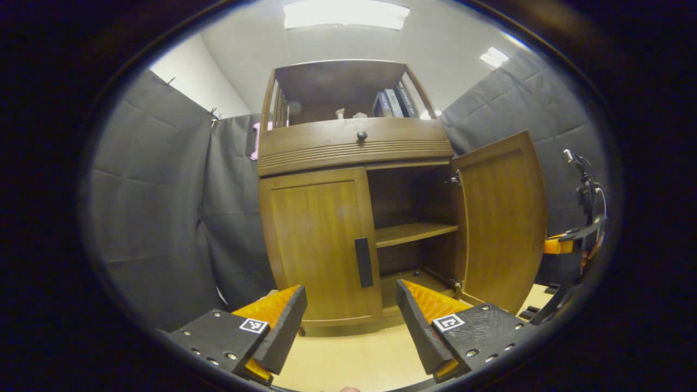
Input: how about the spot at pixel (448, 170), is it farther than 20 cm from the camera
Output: yes
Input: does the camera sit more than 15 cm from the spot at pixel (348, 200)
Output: yes
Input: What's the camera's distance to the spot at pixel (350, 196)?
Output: 28.4 cm
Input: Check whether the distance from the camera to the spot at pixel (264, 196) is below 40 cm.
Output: yes
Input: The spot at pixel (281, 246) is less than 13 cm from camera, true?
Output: no
